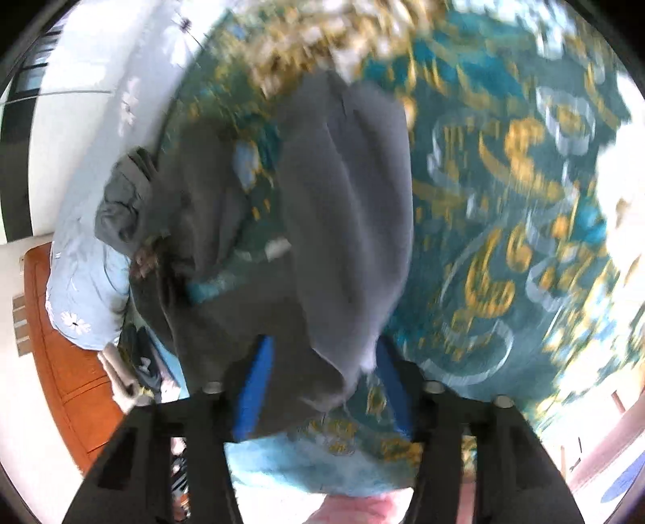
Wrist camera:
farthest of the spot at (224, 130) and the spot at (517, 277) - The spot at (224, 130)
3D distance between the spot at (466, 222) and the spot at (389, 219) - 5.4 centimeters
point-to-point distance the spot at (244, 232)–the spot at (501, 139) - 26.0 centimeters
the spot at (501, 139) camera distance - 11.5 centimeters
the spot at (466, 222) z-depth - 14.4 centimeters
